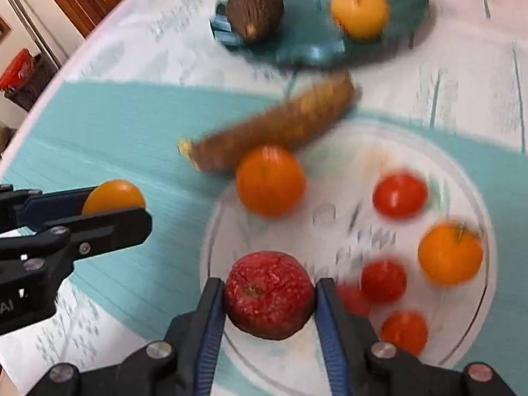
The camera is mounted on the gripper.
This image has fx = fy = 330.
Does the orange near (269, 176) measure wider than 0.95 in across?
yes
Estimate how far from the lens the dark green scalloped plate near (309, 37) is. Reply in plain English.
Estimated at 11.9 in.
Estimate the true distance between the dark green scalloped plate near (309, 37) and the orange near (269, 176). Reply in plain English.
Roughly 7.2 in.
Checking: how far is the orange near (269, 176) from my camera right now? Reply in plain English.
Approximately 8.2 in.
